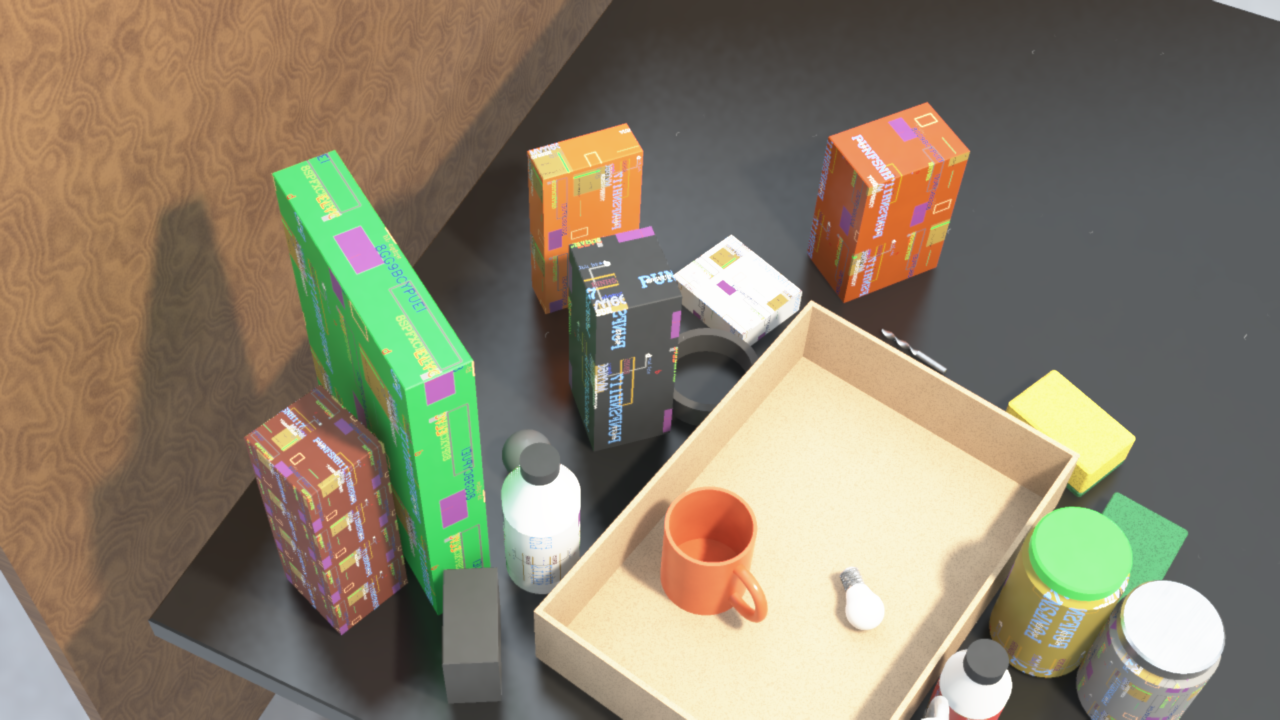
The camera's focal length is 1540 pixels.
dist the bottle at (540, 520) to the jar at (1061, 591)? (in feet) 1.3 feet
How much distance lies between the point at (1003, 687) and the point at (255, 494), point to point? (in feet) 2.0 feet
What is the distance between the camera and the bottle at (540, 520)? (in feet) 3.8 feet
